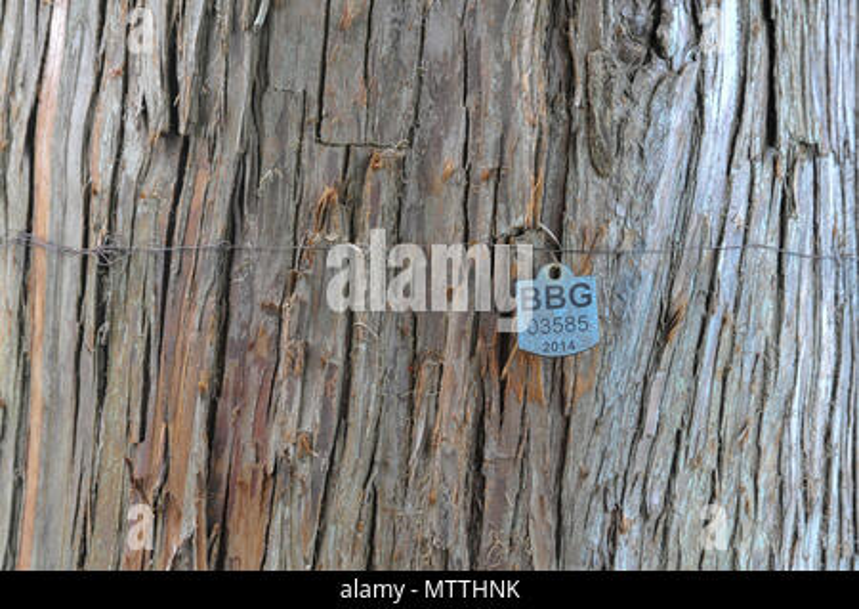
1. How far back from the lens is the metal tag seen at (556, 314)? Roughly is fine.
About 22 in
